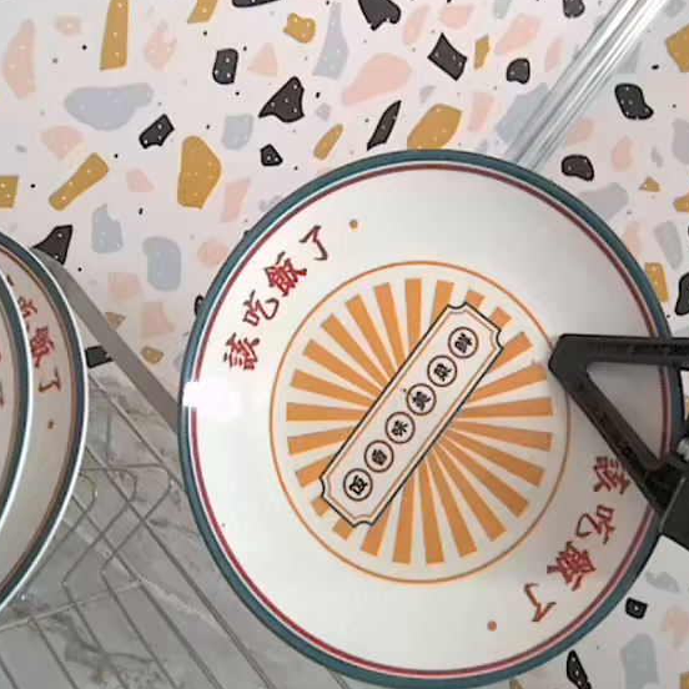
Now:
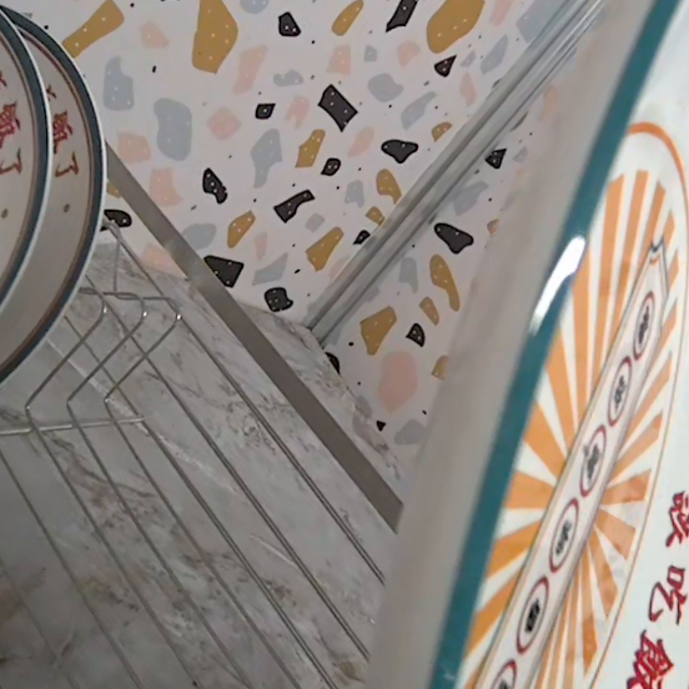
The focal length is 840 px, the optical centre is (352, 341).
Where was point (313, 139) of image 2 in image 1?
hidden
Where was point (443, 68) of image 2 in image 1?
hidden
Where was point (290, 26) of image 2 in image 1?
[272, 157]
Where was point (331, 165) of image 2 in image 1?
hidden
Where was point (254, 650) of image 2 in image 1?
out of view
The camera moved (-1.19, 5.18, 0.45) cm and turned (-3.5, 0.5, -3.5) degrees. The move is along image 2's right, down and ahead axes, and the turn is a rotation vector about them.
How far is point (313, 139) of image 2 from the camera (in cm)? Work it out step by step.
Match in image 1: hidden, so can't triangulate
Depth by eye ≈ 81.4 cm
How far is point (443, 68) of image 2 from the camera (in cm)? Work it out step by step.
Match in image 1: hidden, so can't triangulate
Depth by eye ≈ 84.6 cm
